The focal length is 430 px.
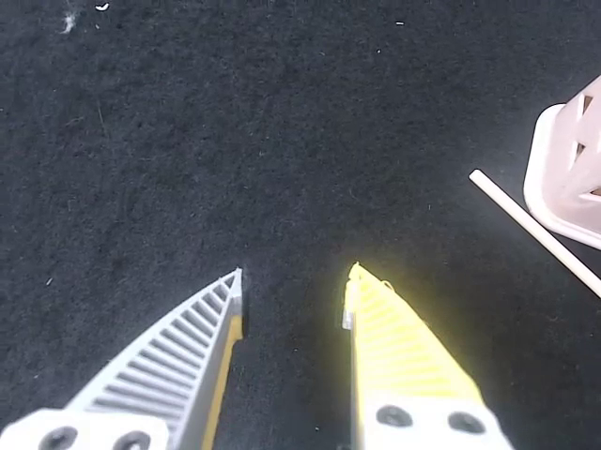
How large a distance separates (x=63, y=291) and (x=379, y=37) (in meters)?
0.195

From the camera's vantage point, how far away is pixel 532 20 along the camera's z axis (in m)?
0.243

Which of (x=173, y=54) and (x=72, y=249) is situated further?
(x=173, y=54)

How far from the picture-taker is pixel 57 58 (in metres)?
0.204

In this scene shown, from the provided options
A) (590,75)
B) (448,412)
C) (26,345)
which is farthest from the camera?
(590,75)

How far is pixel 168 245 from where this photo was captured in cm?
18.0

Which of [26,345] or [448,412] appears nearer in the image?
[448,412]

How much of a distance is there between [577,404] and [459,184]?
10.6cm

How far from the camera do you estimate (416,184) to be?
0.665 ft

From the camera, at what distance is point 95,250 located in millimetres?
177

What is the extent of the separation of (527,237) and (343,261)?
0.089 meters

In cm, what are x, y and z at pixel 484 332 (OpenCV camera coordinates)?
(8.3, 4.9, 18.4)

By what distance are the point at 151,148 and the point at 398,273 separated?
12.4 cm

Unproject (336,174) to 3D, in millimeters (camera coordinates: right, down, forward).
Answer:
(22, -21, 200)

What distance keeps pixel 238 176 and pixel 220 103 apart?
39mm

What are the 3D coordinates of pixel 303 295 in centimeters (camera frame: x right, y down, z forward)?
(0.6, 3.2, 18.1)

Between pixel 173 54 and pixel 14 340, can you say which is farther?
pixel 173 54

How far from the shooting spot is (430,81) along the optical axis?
0.729 ft

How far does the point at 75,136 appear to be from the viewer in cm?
19.2

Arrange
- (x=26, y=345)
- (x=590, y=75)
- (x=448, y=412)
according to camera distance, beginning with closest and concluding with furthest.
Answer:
(x=448, y=412), (x=26, y=345), (x=590, y=75)

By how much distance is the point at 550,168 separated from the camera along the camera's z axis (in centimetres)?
19.8

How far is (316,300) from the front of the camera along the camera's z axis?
0.181m

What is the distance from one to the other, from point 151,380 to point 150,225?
10.0cm
